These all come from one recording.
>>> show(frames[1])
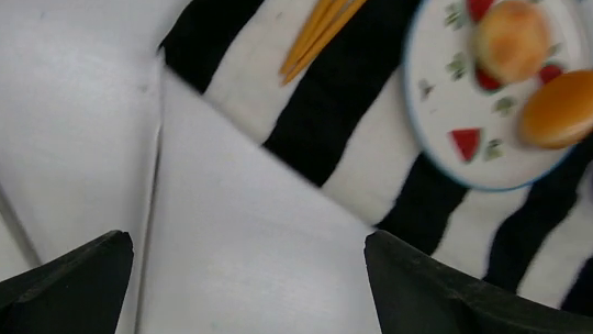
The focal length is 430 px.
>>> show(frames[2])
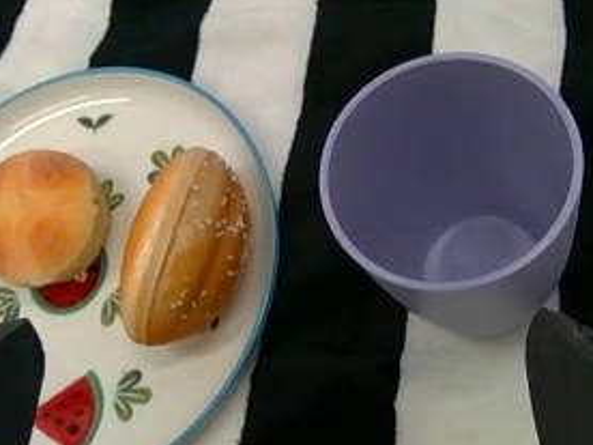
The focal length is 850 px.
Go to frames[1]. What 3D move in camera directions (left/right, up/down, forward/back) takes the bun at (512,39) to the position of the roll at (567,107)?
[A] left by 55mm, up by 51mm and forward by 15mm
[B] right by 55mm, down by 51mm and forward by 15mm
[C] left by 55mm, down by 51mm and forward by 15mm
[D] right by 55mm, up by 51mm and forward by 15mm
B
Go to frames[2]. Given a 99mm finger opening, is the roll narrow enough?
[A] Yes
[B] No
A
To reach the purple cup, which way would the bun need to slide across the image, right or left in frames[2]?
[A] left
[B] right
B
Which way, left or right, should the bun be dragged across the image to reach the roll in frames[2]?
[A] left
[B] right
B
